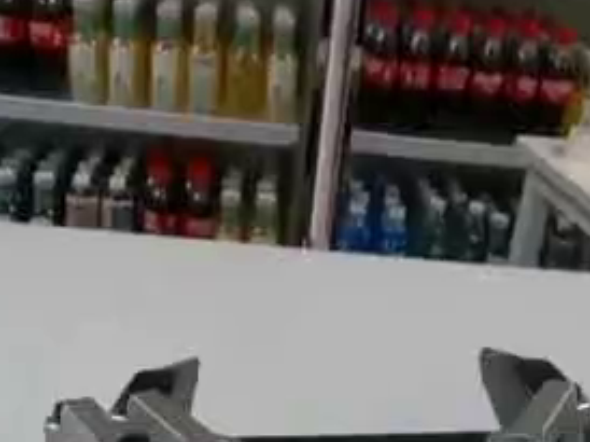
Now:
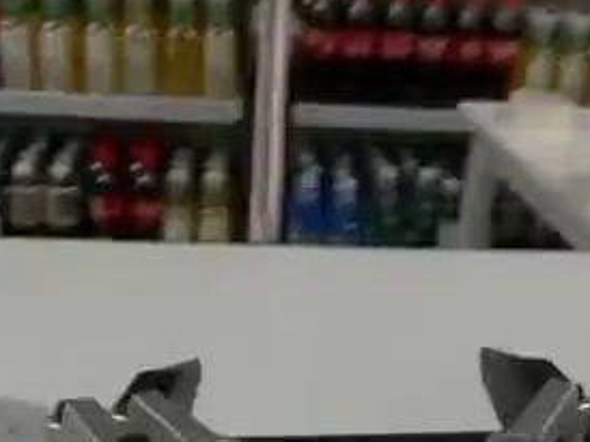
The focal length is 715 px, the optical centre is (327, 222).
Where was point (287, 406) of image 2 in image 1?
[390, 400]
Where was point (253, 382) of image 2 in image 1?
[354, 376]
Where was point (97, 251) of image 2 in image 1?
[187, 247]
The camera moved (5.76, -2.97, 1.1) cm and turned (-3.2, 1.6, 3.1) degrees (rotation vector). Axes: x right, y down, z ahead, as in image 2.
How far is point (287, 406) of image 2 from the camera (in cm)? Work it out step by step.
Match in image 1: (390, 400)
Lens distortion: small
Corrected for the turn = (390, 400) rotated by (3.2, -1.6, -3.1) degrees = (378, 355)
Disparity in x = 378 − 287 = 91 px
Pixels from centre = 378 − 327 = 51 px
Depth = (focal length × move right − pixels from centre × move ahead) / disparity = (715 × 5.76 − 51 × 1.1) / 91 = (4118.4 − 56.1) / 91 = 4062.3 / 91 = 44.6 cm
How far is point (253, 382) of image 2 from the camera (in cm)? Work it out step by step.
Match in image 1: (354, 376)
Lens distortion: small
Corrected for the turn = (354, 376) rotated by (3.2, -1.6, -3.1) degrees = (341, 333)
Disparity in x = 341 − 253 = 88 px
Pixels from centre = 341 − 327 = 14 px
Depth = (focal length × move right − pixels from centre × move ahead) / disparity = (715 × 5.76 − 14 × 1.1) / 88 = (4118.4 − 15.4) / 88 = 4103 / 88 = 46.6 cm
